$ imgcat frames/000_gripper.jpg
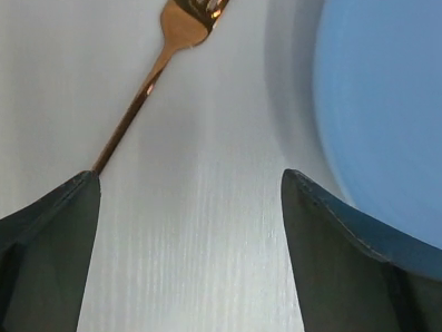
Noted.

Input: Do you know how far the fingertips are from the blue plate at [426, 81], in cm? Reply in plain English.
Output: The distance separating the blue plate at [426, 81] from the fingertips is 13.0 centimeters.
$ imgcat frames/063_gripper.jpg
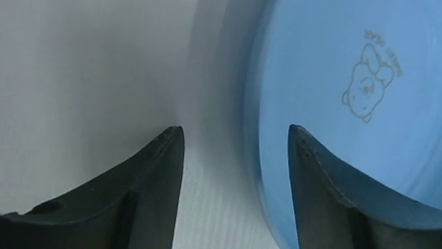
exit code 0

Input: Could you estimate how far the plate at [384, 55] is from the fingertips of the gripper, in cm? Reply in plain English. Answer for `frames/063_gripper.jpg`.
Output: The plate at [384, 55] is located 10.8 centimeters from the end effector's fingertips.
